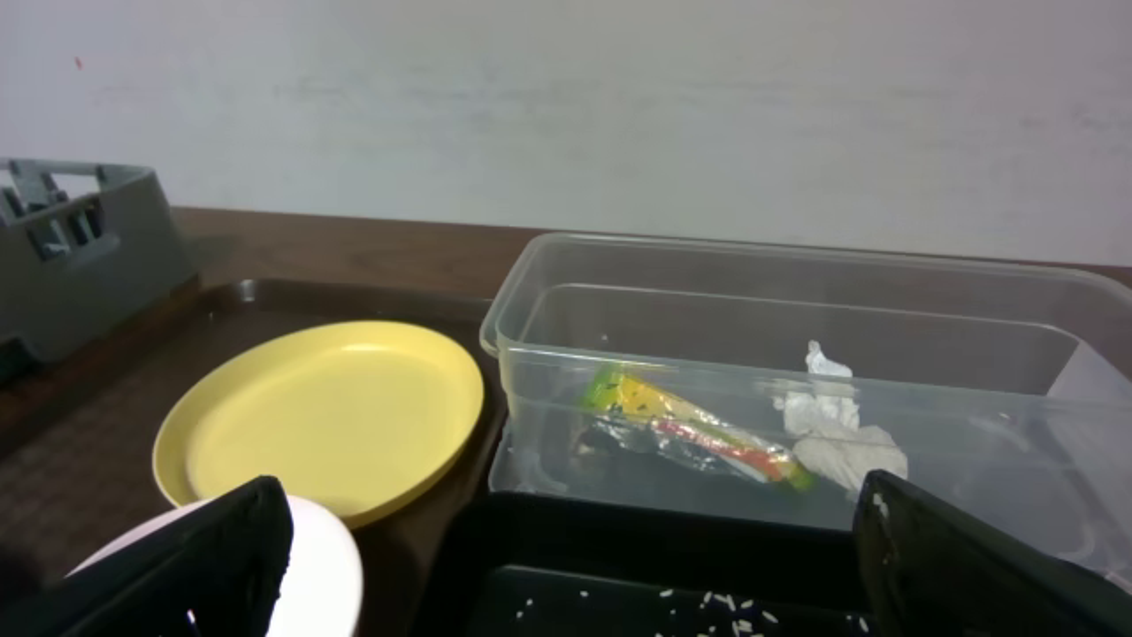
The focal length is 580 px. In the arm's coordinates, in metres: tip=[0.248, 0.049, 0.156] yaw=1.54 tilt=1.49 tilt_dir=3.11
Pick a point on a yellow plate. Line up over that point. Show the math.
Yellow plate: at (340, 409)
Where the gripper would land: below the picture
Offset right in the picture ≈ -0.147 m
Offset up in the picture ≈ 0.223 m
Picture right, in the arm's axes = (cos(yaw), sin(yaw)) = (cos(1.54), sin(1.54)) = (0.031, 1.000)
Picture up, in the arm's axes = (-sin(yaw), cos(yaw)) = (-1.000, 0.031)
Move = offset right × picture right + offset up × picture up = -0.147 × (0.031, 1.000) + 0.223 × (-1.000, 0.031) = (-0.228, -0.140) m
Goal = tip + move = (0.248, 0.049) + (-0.228, -0.140) = (0.020, -0.091) m
Length of the move = √((-0.228)² + (-0.140)²) = 0.268 m
Lined up already (within 0.02 m)? 0.268 ≥ 0.02, so no
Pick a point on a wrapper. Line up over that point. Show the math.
Wrapper: at (646, 416)
Where the gripper would land: below the picture
Offset right in the picture ≈ 0.036 m
Offset up in the picture ≈ 0.152 m
Picture right, in the arm's axes = (cos(yaw), sin(yaw)) = (cos(1.54), sin(1.54)) = (0.031, 1.000)
Picture up, in the arm's axes = (-sin(yaw), cos(yaw)) = (-1.000, 0.031)
Move = offset right × picture right + offset up × picture up = 0.036 × (0.031, 1.000) + 0.152 × (-1.000, 0.031) = (-0.151, 0.041) m
Goal = tip + move = (0.248, 0.049) + (-0.151, 0.041) = (0.097, 0.090) m
Length of the move = √((-0.151)² + 0.041²) = 0.156 m
Lined up already (within 0.02 m)? 0.156 ≥ 0.02, so no
